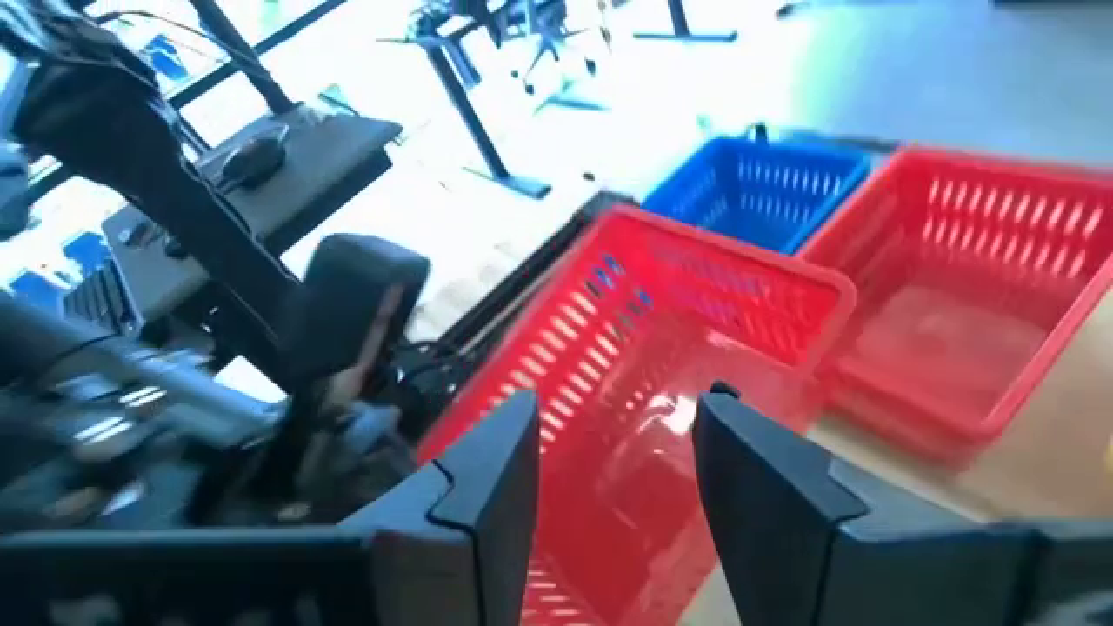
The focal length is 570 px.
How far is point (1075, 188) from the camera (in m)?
0.27
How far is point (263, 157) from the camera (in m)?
0.94
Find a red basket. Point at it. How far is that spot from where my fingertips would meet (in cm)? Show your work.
Where the fingertips would meet: pixel (621, 411), depth ≈ 10.9 cm
Red basket: pixel (967, 240), depth ≈ 32.1 cm
Ahead = object depth − fingertip depth = 32.1 − 10.9 = 21.2 cm
Right of the fingertips ≈ 21.9 cm
Down from the fingertips ≈ -6.1 cm
Straight-line distance = √(ahead² + right² + down²) = √(21.2² + 21.9² + (-6.1)²) = 31.1 cm
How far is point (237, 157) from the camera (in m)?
0.93
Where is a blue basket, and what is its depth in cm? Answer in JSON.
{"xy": [759, 192], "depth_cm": 42.6}
